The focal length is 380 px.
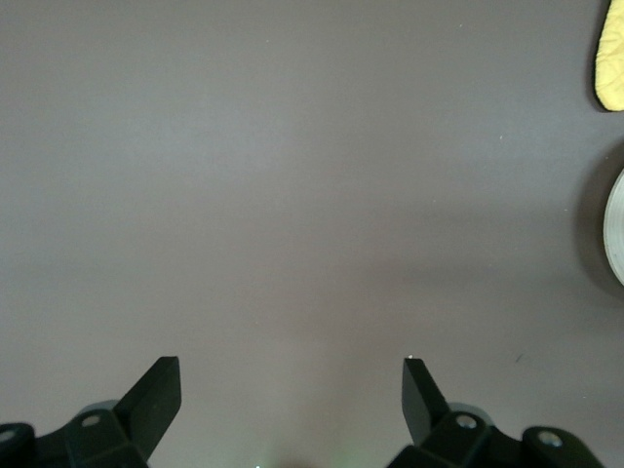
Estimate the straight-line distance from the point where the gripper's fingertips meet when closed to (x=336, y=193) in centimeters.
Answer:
47.4

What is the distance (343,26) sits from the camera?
57.3 cm

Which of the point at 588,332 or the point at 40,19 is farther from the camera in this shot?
the point at 588,332

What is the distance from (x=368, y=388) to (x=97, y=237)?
544mm

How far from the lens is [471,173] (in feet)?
1.98

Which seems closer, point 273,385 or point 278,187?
point 278,187

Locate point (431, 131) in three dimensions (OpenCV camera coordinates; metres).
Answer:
(0.184, -0.169, 0.595)

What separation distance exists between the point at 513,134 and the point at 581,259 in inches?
9.46

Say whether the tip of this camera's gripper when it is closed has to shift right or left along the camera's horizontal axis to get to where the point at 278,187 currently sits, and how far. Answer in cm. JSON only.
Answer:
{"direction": "left", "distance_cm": 5.0}

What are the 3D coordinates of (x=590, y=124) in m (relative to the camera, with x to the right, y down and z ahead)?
(0.429, -0.178, 0.584)

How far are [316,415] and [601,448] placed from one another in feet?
1.69

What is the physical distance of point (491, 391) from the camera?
0.67 meters

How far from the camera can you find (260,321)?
662 mm

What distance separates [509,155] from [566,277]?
0.751ft

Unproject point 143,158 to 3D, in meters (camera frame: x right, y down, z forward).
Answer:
(-0.283, -0.132, 0.621)

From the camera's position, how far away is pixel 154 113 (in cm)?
60.7

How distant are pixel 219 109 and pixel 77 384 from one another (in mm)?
568

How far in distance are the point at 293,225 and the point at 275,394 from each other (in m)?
0.31

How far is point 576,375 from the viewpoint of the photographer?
65.6 cm

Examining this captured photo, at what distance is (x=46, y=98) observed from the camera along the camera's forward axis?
24.01 inches

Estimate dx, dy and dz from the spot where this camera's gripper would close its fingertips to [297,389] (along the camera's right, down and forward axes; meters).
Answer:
(-0.021, 0.211, 0.517)

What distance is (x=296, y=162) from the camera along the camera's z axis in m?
0.61

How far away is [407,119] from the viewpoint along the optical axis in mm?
593

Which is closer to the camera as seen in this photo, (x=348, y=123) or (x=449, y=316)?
(x=348, y=123)

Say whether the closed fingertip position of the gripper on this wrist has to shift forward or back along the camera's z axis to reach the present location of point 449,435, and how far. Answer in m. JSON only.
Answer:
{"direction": "back", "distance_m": 0.064}
